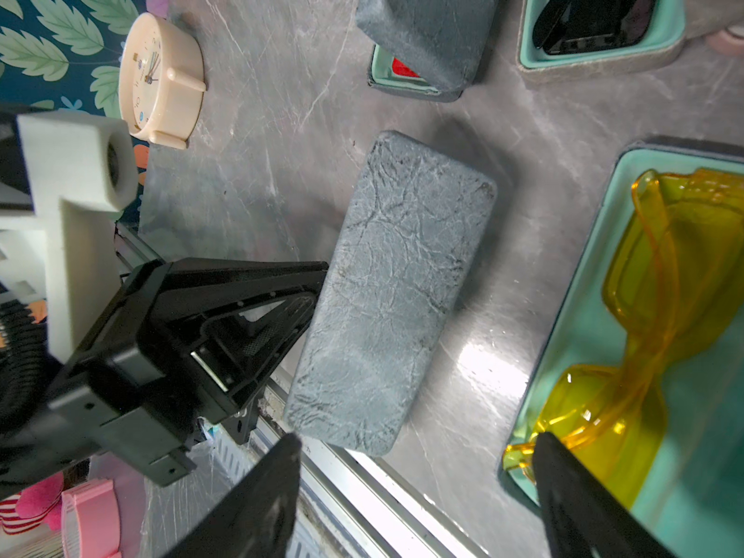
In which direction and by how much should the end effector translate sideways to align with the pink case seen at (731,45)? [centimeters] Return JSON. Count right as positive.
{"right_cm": 12.4}
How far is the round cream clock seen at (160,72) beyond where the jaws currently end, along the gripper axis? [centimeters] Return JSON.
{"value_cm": 30.4}
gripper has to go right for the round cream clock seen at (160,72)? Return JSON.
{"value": false}
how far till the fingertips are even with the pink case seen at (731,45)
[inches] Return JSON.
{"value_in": 3.2}
